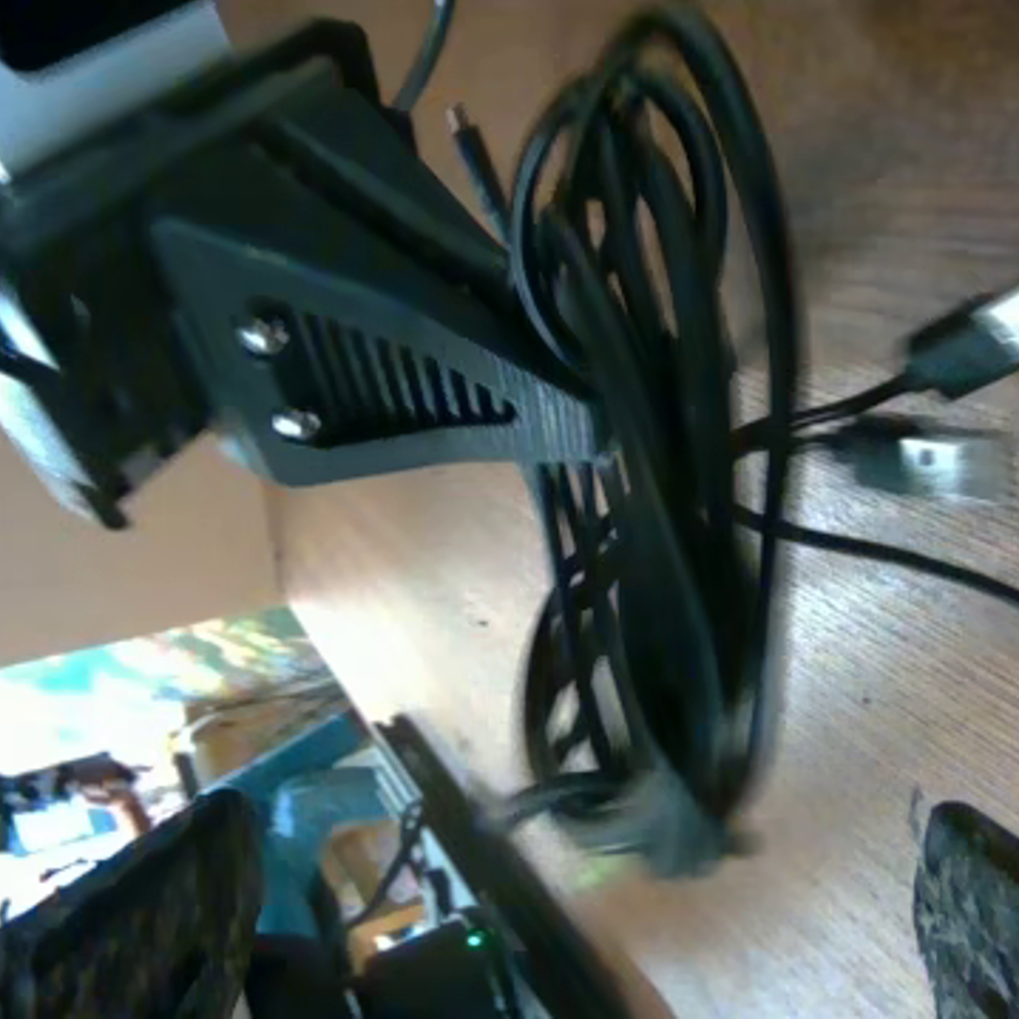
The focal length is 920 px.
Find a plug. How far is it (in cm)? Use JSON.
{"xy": [1017, 325], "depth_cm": 18.3}
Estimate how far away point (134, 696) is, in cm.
239.6
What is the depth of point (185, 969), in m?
0.080
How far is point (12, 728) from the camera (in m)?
2.266
